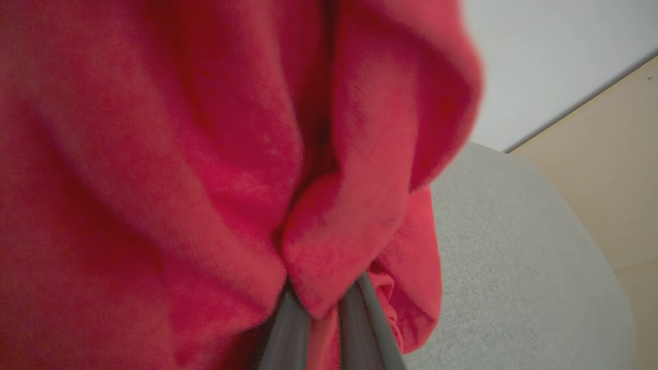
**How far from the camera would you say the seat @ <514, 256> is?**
Somewhere near 23.4 cm.

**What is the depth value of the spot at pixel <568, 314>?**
Around 23.1 cm.

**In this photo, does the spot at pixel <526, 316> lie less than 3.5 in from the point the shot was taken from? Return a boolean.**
false

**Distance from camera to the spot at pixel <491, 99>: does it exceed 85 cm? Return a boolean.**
false

